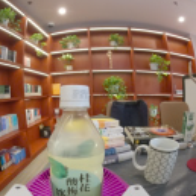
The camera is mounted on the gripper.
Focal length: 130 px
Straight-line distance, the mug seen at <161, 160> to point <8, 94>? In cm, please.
Approx. 178.2 centimeters.
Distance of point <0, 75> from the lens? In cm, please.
Approx. 140.2 centimeters.
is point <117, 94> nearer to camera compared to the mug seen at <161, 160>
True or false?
False.
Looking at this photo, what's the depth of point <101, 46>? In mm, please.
Approx. 2507 millimeters.
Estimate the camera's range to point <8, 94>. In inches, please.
Approx. 56.9 inches.
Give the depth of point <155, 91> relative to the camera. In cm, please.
Approx. 251.4 centimeters.
